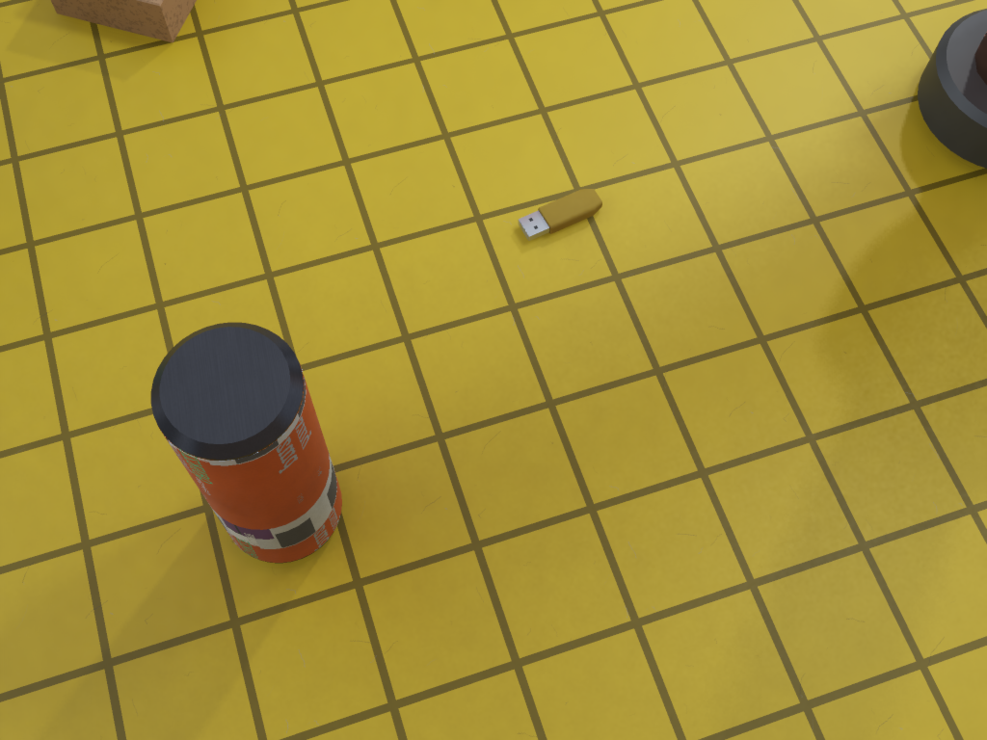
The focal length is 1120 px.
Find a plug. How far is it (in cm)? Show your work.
Position in the image: (561, 213)
Endpoints: (523, 230), (598, 197)
Size in pixels = √((598 − 523)² + (230 − 197)²) = 82 px
True size ≈ 4.3 cm
Depth = focal length × true size ÷ size in pixels = 1120 × 4.3 ÷ 82 = 58.7 cm
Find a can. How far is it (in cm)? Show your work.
Position in the image: (250, 438)
Endpoints: (194, 480), (312, 404)
Size in pixels = √((312 − 194)² + (480 − 404)²) = 140 px
True size ≈ 5.2 cm
Depth = focal length × true size ÷ size in pixels = 1120 × 5.2 ÷ 140 = 41.6 cm
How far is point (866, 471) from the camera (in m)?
0.521
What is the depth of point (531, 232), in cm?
56.7
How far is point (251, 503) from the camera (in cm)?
42.1
